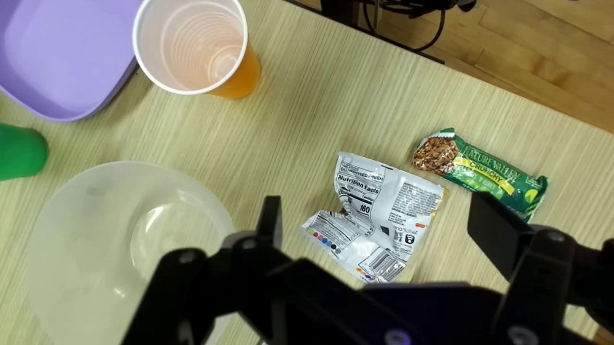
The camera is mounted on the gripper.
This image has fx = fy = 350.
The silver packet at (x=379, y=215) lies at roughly 14.0 inches from the camera.
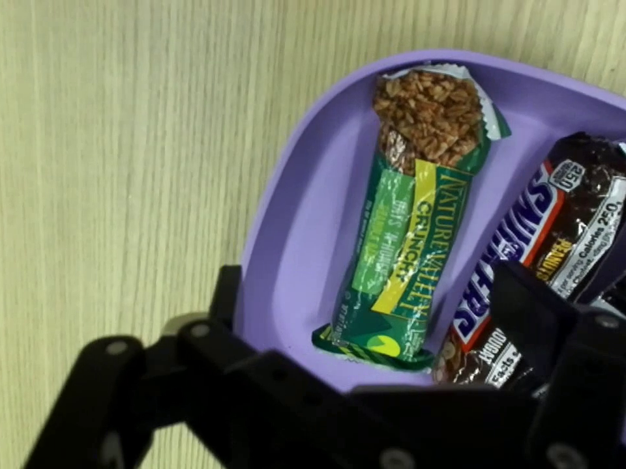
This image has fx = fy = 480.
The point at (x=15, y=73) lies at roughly 8.5 inches from the camera.
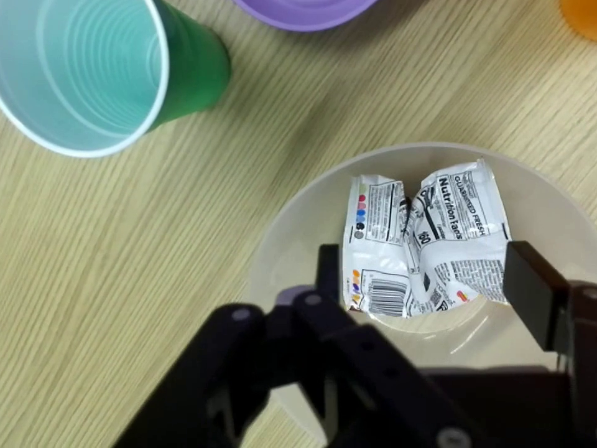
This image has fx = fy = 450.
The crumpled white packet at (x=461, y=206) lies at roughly 9.9 inches from the camera.
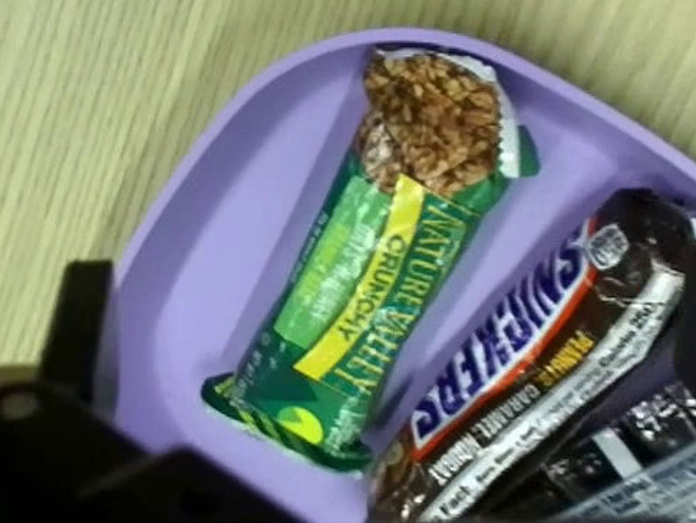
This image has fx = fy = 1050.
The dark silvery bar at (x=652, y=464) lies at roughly 11.4 inches from the camera.
